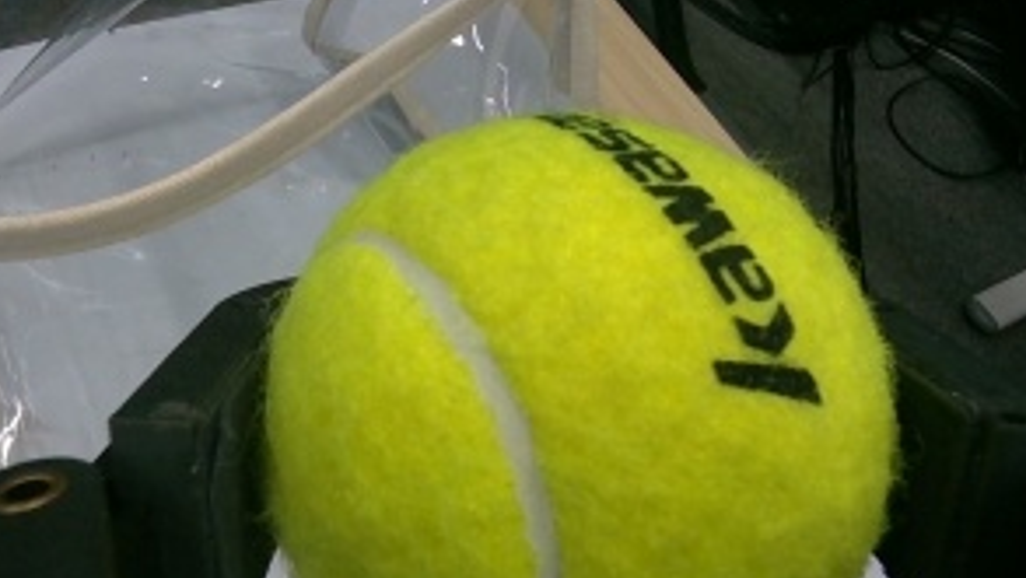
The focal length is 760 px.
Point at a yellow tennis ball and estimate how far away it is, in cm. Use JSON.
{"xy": [579, 411], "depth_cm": 5.8}
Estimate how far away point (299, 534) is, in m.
0.07
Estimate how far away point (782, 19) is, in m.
1.57
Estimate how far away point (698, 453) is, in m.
0.06
